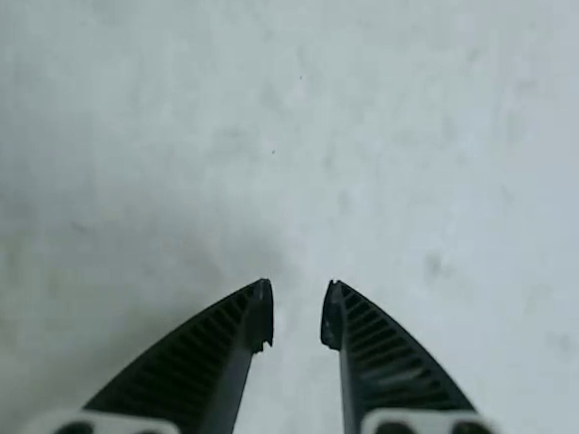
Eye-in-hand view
Operator: From where the camera stands, is point x=108, y=103 or point x=483, y=374 closer?
Robot: point x=108, y=103
Operator: From where the camera stands, is point x=348, y=114 or point x=26, y=311 closer?
Robot: point x=26, y=311
Operator: please estimate depth for point x=36, y=397
I need it in cm. Leave out the unit.
Robot: 14.0
Operator: Check whether the distance from the camera to point x=62, y=214 is below 28 centimeters.
Robot: Yes.
Operator: Tell me how far into the scene point x=168, y=7 sits, measured from the camera. I need it in cm. Leave out the unit.
Robot: 15.7
Operator: Let me check the distance from point x=348, y=114 to point x=483, y=374. I need it in cm. Leave out the unit.
Robot: 13.2
